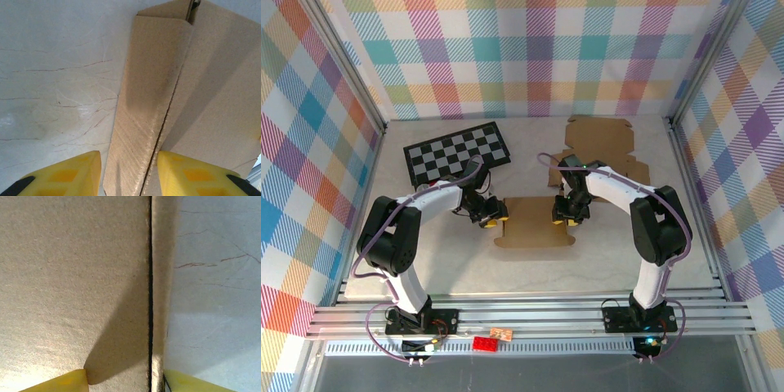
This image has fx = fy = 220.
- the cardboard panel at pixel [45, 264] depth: 11.4 cm
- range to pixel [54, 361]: 14.5 cm
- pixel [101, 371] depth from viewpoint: 13.8 cm
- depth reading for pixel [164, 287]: 10.4 cm
